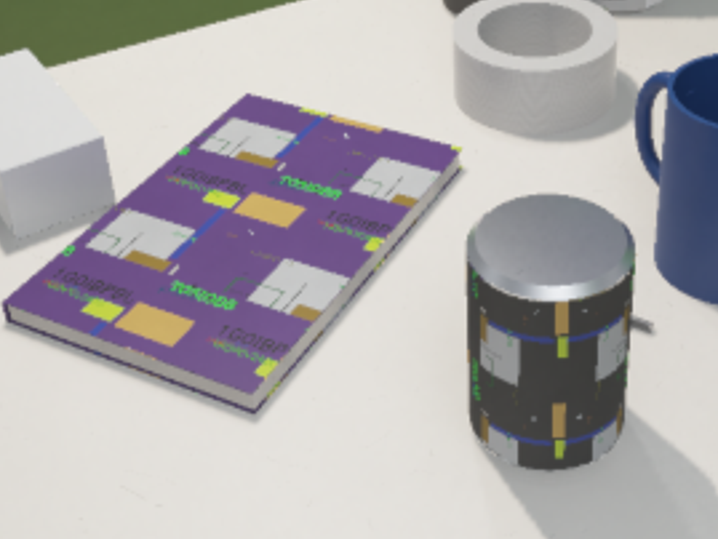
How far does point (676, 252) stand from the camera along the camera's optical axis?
688 millimetres

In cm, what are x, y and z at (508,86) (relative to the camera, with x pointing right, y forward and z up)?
(9.4, 80.9, 11.5)

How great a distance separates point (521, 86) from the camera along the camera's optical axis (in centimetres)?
80.6

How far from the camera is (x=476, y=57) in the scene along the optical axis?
814 millimetres

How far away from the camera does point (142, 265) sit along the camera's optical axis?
28.50 inches

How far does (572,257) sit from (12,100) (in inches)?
16.05

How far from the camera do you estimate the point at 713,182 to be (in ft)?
2.11

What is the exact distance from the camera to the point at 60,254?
0.74m

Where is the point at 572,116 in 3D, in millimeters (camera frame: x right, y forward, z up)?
(137, 822, 98)

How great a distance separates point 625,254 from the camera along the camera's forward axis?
0.55 meters

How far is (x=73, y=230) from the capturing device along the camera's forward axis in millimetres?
777

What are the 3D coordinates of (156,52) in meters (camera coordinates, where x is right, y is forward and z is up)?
(-0.148, 0.943, 0.159)

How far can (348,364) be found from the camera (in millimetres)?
673
